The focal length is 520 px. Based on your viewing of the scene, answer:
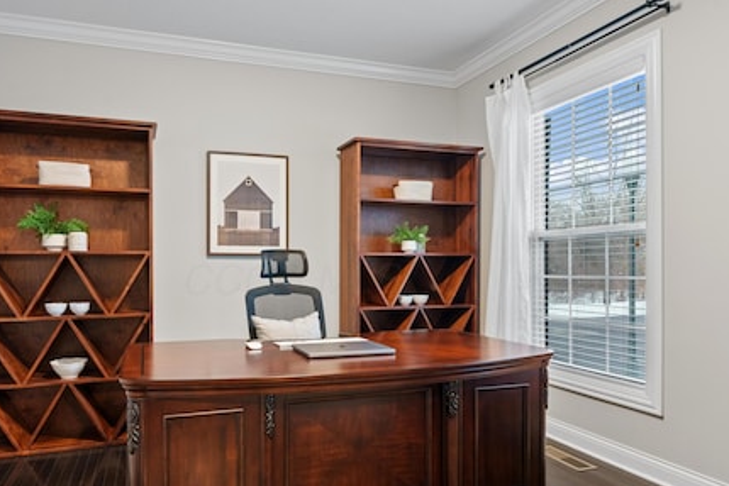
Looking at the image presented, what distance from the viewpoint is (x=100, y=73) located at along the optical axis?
3.60 m

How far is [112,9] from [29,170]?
120 cm

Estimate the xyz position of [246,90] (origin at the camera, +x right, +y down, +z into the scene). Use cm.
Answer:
(-93, -118, 405)

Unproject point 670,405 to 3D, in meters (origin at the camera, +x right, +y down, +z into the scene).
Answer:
(1.60, 0.88, 2.97)

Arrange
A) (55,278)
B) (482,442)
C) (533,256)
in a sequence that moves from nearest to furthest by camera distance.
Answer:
(482,442)
(55,278)
(533,256)

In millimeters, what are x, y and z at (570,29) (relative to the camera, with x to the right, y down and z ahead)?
(1321, -1391, 3746)

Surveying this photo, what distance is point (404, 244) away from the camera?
164 inches

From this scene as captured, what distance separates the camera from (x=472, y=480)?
2.13 metres

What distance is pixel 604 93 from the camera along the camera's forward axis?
3.52 meters

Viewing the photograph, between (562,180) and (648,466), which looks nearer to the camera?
(648,466)

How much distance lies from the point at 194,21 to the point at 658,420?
377 centimetres

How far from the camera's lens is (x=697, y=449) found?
281 cm

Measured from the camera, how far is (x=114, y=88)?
3636 mm

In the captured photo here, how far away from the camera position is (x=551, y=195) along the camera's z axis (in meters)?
3.93

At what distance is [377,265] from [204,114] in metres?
1.82

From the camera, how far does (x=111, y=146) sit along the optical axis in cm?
352

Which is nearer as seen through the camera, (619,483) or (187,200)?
(619,483)

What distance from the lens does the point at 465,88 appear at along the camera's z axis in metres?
4.81

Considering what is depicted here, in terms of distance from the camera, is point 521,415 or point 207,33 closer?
point 521,415

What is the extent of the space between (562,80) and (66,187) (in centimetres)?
333

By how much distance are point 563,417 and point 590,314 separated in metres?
0.73

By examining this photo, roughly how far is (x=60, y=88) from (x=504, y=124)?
3.22 m

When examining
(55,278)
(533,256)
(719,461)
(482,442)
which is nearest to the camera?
(482,442)
